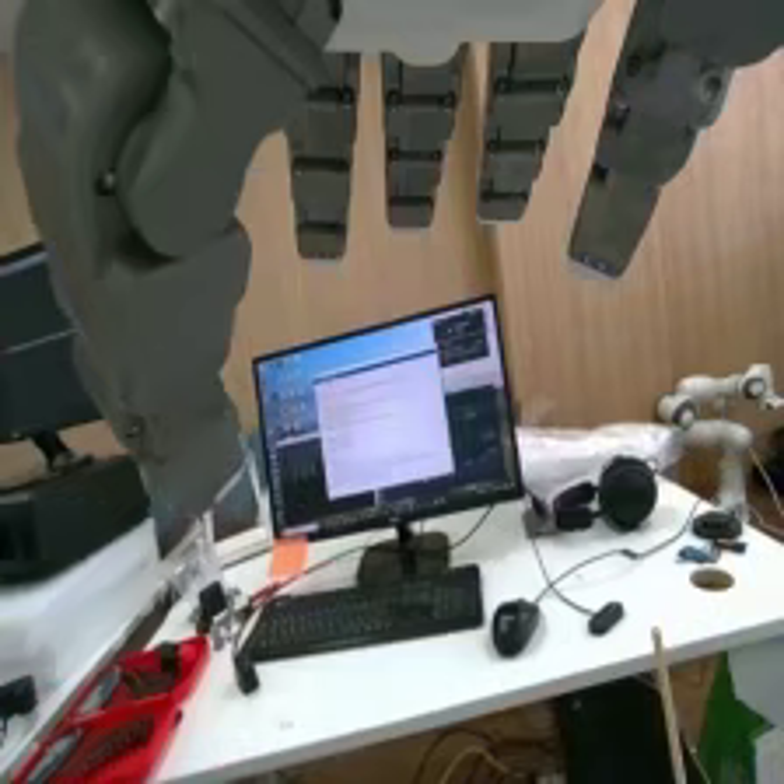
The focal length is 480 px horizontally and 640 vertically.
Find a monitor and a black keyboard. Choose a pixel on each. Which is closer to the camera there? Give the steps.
Monitor: at (411, 421), depth ≈ 101.2 cm
Black keyboard: at (288, 628), depth ≈ 88.5 cm
Compare the depths: 88.5 < 101.2
Closer to the camera: black keyboard
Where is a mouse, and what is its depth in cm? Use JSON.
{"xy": [516, 624], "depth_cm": 72.2}
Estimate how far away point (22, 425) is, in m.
1.11
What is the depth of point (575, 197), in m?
2.41
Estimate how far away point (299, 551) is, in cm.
101.5
